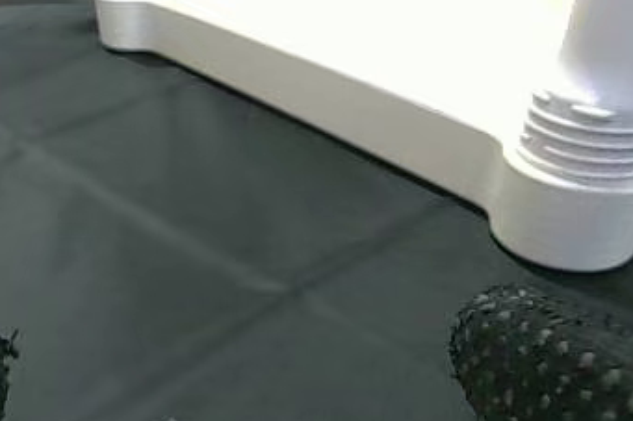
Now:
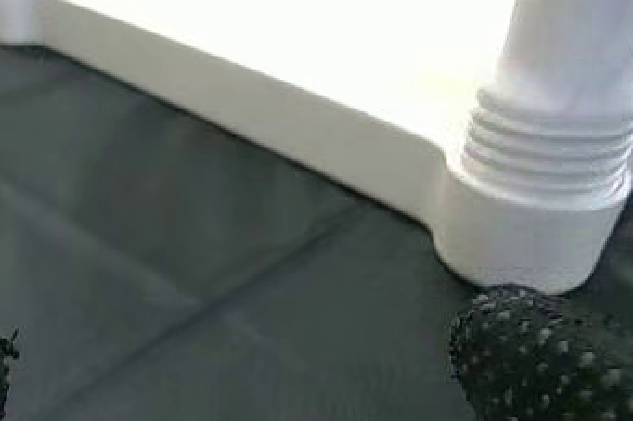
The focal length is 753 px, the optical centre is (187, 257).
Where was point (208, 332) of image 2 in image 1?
[293, 314]
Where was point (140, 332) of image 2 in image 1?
[231, 313]
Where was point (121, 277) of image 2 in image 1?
[212, 267]
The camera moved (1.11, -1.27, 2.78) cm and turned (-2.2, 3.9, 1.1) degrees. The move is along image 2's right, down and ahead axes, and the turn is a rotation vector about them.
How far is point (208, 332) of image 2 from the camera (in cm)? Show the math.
Same point in image 1: (293, 314)
Lens distortion: small
With the camera's turn undone = (293, 314) rotated by (2.2, -3.9, -1.1) degrees = (242, 283)
Disparity in y = 283 - 332 = -49 px
Pixels from centre = 283 - 257 = 26 px
Depth = (focal length × move down - pixels from centre × move ahead) / disparity = (753 × (-1.27) - 26 × 2.78) / (-49) = (-956.31 - 72.28) / (-49) = -1028.59 / (-49) = 21.0 cm
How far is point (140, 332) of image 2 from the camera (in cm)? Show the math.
Same point in image 1: (231, 313)
Lens distortion: small
With the camera's turn undone = (231, 313) rotated by (2.2, -3.9, -1.1) degrees = (180, 284)
Disparity in y = 284 - 332 = -48 px
Pixels from centre = 284 - 257 = 27 px
Depth = (focal length × move down - pixels from centre × move ahead) / disparity = (753 × (-1.27) - 27 × 2.78) / (-48) = (-956.31 - 75.06) / (-48) = -1031.37 / (-48) = 21.5 cm
